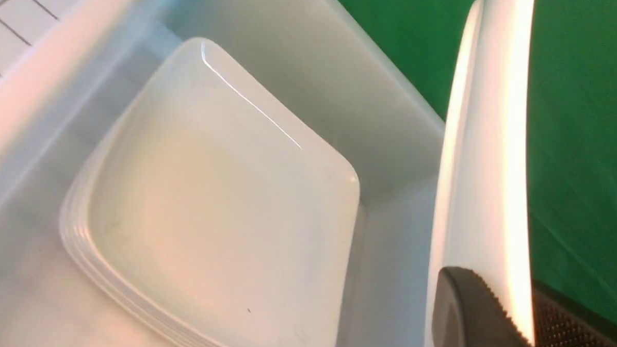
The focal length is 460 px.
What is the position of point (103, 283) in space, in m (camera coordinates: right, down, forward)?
(-0.139, 0.074, 0.315)

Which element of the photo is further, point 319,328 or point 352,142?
point 352,142

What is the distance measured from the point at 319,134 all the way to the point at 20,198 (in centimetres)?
30.5

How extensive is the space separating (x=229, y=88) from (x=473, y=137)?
0.354 metres

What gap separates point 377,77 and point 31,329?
35.1 cm

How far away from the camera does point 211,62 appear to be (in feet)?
1.403

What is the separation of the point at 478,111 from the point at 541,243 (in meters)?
0.564

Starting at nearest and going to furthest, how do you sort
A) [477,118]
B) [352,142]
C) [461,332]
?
1. [461,332]
2. [477,118]
3. [352,142]

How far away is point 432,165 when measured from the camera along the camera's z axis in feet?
1.707

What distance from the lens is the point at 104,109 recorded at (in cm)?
39.3

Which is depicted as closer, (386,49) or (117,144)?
(117,144)

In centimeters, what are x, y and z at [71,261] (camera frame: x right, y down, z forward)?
(-16.9, 6.3, 33.3)

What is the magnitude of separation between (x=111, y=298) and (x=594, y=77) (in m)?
0.454

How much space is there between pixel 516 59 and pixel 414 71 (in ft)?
1.290

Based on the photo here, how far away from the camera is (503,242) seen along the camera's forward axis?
3.89 inches

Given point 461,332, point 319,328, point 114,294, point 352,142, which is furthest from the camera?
point 352,142

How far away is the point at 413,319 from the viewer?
45.2cm

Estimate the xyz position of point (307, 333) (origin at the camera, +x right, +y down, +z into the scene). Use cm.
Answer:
(-0.1, 13.7, 39.4)

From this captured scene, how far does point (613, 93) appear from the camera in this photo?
1.422 feet

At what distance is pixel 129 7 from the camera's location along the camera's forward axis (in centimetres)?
27.9

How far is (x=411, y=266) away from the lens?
0.494 metres

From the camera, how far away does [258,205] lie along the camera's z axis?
42.5 centimetres

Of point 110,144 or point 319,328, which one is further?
point 319,328
